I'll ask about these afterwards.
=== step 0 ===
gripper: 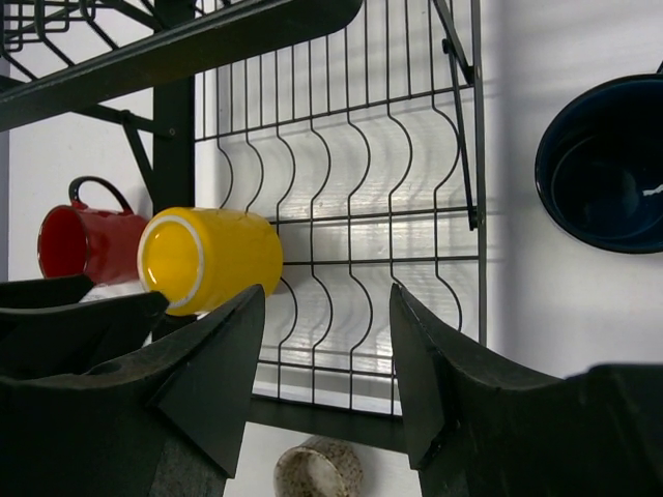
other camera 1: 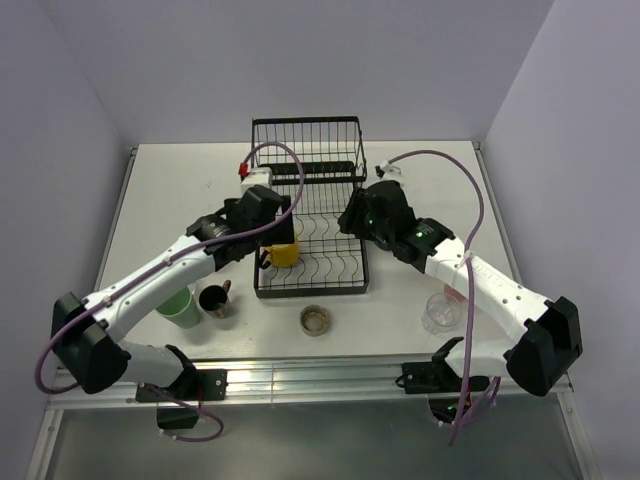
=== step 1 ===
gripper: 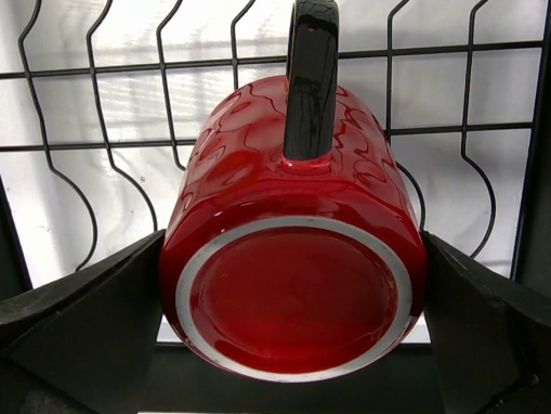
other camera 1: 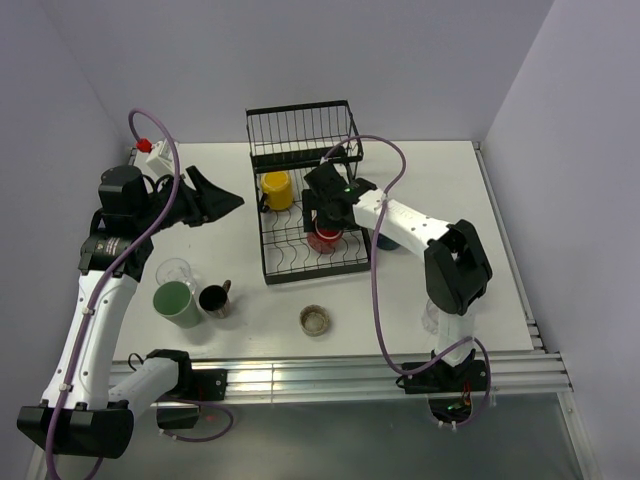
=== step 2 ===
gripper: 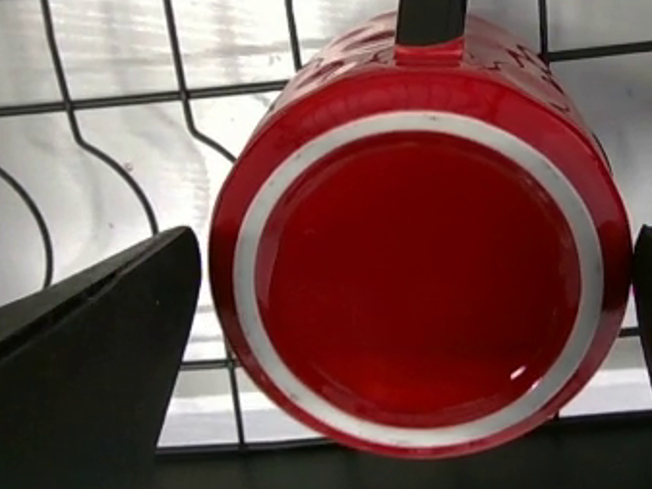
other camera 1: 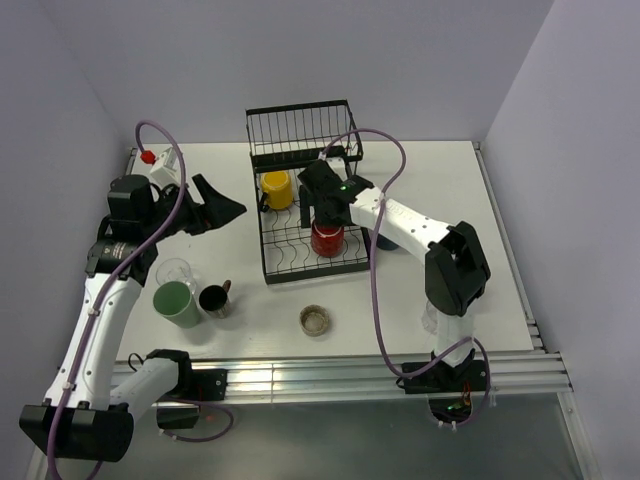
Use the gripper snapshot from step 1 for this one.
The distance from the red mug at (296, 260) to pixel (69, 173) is 194 millimetres.
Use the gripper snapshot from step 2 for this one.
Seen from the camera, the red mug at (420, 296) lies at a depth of 144 millimetres.
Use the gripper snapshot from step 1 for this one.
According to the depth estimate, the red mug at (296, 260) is 108 millimetres from the camera.
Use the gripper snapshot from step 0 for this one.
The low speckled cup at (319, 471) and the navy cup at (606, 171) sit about 336 millimetres from each other.
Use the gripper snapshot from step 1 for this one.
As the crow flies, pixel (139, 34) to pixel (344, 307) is 178 millimetres.
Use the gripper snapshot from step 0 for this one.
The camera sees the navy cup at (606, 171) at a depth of 271 millimetres.
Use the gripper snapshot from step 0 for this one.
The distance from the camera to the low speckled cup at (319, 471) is 365 millimetres.
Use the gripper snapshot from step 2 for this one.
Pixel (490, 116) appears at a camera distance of 128 millimetres.
